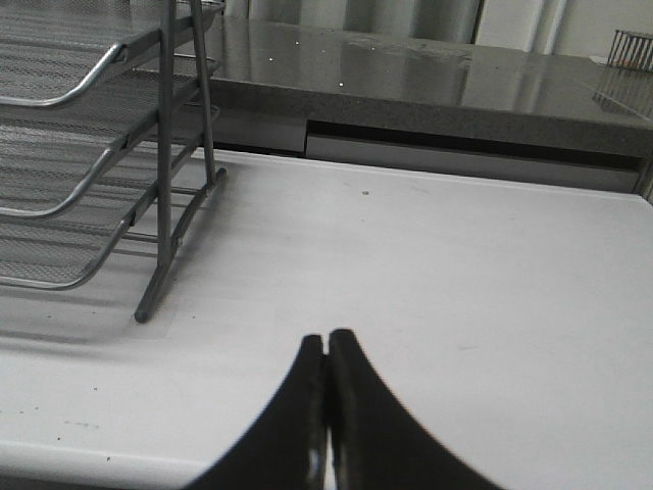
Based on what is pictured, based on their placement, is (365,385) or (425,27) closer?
(365,385)

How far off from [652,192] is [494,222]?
0.827 feet

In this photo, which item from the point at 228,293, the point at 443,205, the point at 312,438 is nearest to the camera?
the point at 312,438

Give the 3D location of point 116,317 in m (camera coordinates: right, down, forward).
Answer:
(-0.153, 0.063, 0.374)

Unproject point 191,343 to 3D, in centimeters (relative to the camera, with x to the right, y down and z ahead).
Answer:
(-9.4, 7.8, 35.9)

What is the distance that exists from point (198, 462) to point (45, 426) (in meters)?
0.092

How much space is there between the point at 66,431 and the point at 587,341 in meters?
0.377

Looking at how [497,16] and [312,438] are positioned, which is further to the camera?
[497,16]

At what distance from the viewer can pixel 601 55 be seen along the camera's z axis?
1.126 m

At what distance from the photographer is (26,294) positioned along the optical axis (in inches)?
15.21

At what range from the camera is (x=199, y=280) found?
0.425m

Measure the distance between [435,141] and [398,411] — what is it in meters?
0.636

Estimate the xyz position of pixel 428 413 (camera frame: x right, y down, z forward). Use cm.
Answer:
(6.7, 11.6, 32.5)

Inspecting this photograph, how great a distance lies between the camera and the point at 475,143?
67.9cm

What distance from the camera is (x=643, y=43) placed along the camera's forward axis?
40.98 inches

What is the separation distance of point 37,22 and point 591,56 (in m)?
1.092

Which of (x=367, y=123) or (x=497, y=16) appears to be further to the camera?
(x=497, y=16)

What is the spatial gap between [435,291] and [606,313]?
14.8 centimetres

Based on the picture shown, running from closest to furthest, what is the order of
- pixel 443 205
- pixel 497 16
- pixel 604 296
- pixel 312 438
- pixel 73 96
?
pixel 312 438 < pixel 73 96 < pixel 604 296 < pixel 443 205 < pixel 497 16

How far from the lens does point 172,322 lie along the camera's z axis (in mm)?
377

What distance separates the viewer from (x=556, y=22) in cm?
110.9

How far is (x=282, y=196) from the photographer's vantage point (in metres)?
0.581

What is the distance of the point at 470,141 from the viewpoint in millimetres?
676
